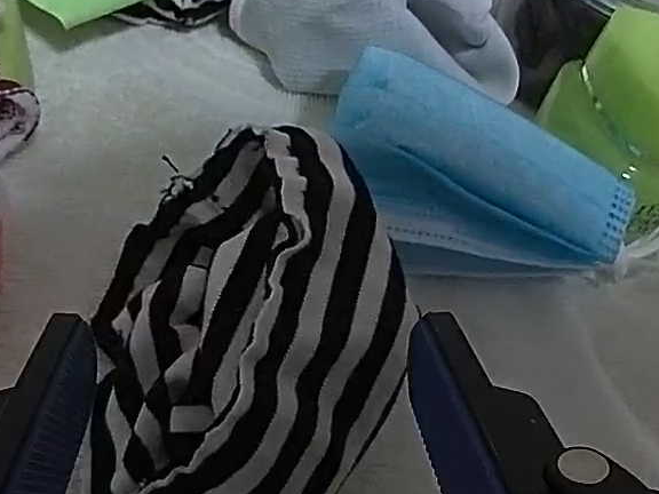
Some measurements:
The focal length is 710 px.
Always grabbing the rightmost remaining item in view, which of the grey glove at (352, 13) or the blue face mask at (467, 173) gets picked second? the grey glove
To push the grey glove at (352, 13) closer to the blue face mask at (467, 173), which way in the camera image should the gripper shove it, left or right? right
